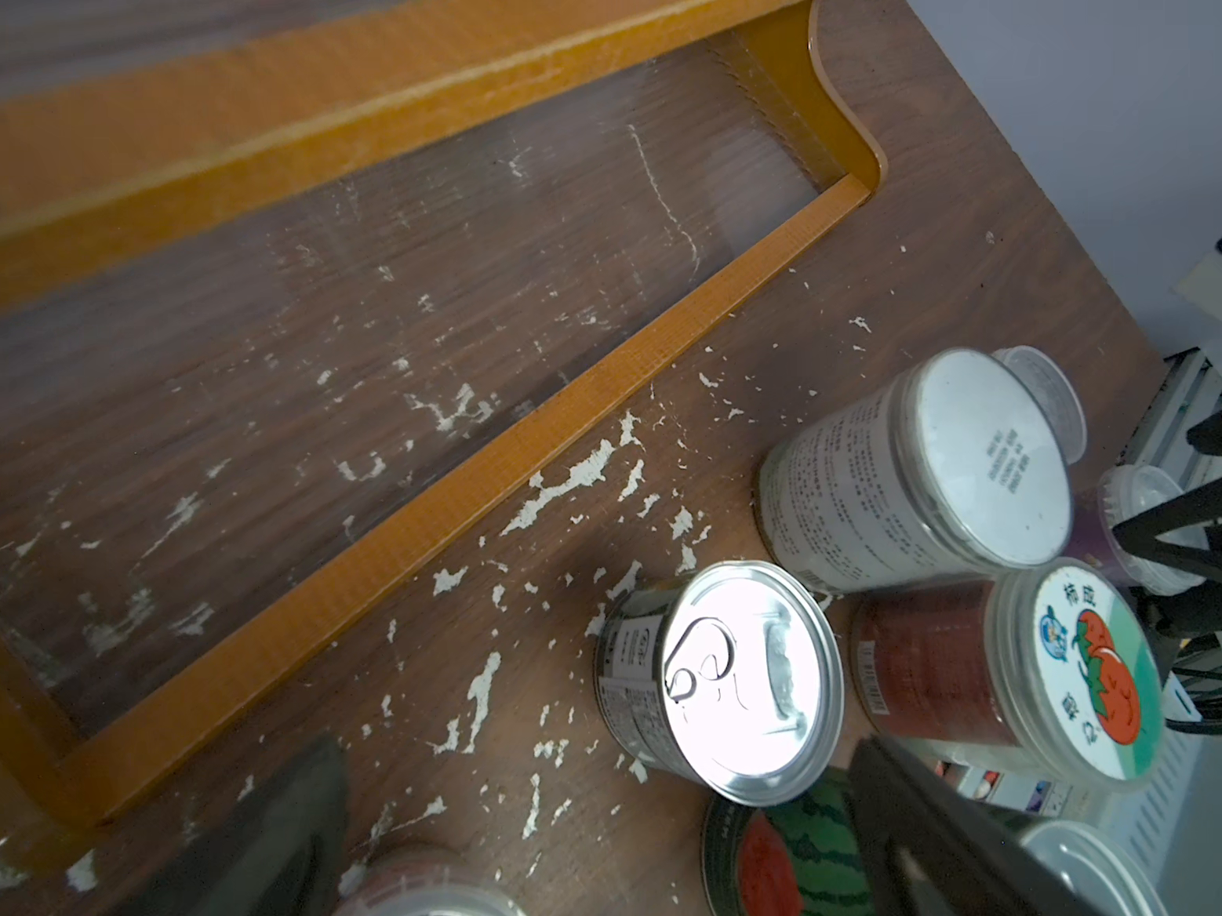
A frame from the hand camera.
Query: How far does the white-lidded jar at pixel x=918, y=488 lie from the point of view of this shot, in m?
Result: 0.196 m
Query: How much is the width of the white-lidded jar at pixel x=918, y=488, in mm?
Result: 77 mm
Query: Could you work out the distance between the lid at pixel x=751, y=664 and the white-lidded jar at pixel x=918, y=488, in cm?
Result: 8.8 cm
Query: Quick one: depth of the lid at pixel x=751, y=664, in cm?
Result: 18.5 cm
